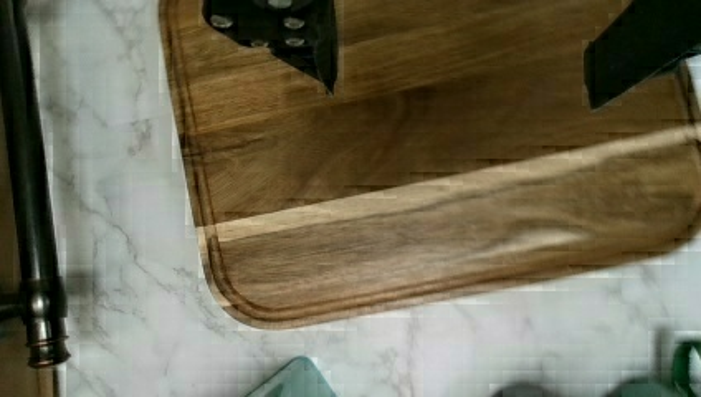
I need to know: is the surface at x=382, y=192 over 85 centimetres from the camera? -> no
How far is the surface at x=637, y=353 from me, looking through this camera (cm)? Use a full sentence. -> The range from the camera to the surface at x=637, y=353 is 38.4 centimetres.
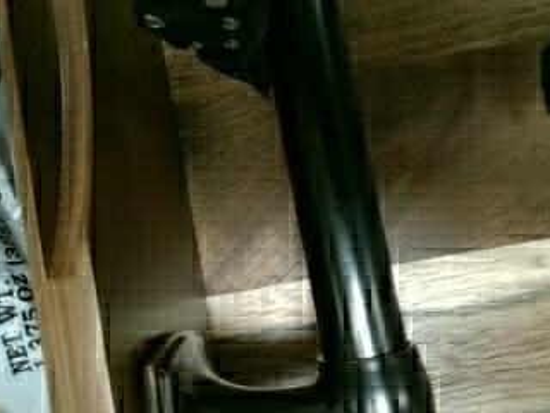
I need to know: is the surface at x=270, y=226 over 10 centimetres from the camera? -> yes
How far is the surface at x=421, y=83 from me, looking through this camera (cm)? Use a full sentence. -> The range from the camera to the surface at x=421, y=83 is 19.4 centimetres.
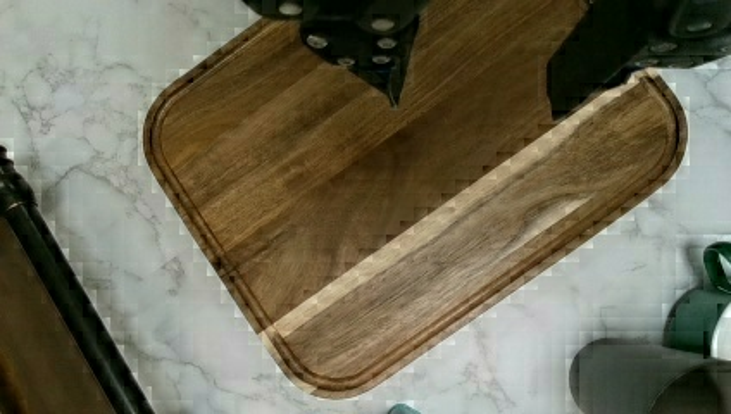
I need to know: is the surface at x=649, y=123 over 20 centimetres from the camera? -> yes
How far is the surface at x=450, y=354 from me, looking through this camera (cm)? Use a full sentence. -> The range from the camera to the surface at x=450, y=354 is 44.5 centimetres.
